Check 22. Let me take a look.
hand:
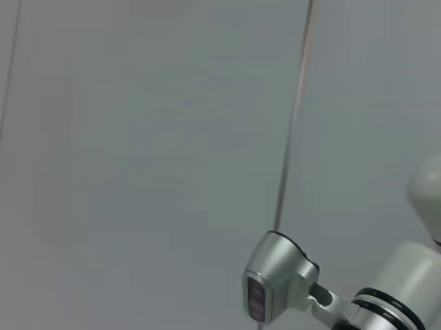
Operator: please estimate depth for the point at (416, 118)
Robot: 75.6 centimetres
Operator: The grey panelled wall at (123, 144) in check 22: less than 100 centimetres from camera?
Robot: yes
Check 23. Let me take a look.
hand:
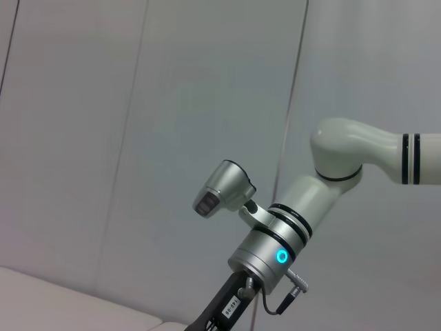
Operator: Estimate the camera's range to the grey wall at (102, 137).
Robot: 94.1 centimetres
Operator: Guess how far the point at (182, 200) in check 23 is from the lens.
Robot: 86.4 centimetres
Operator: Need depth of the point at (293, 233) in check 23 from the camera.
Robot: 50.2 centimetres
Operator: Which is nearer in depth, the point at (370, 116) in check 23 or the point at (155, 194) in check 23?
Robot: the point at (370, 116) in check 23
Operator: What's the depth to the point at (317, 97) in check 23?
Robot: 78.8 centimetres
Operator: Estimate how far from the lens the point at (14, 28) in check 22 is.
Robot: 89.6 centimetres
